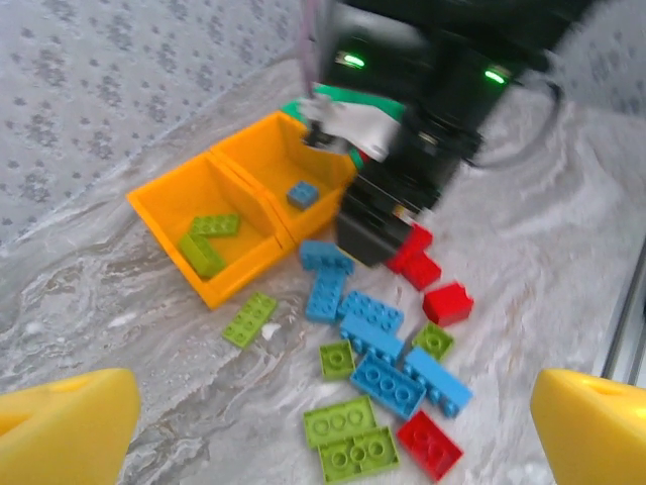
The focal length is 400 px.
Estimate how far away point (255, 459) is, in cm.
35.4
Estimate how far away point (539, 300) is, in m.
0.424
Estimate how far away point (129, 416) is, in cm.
9.1
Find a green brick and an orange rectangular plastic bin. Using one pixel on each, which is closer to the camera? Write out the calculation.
Green brick: pixel (366, 454), depth ≈ 33.5 cm
Orange rectangular plastic bin: pixel (203, 187), depth ≈ 53.6 cm
Depths: 33.5 < 53.6
Closer: green brick
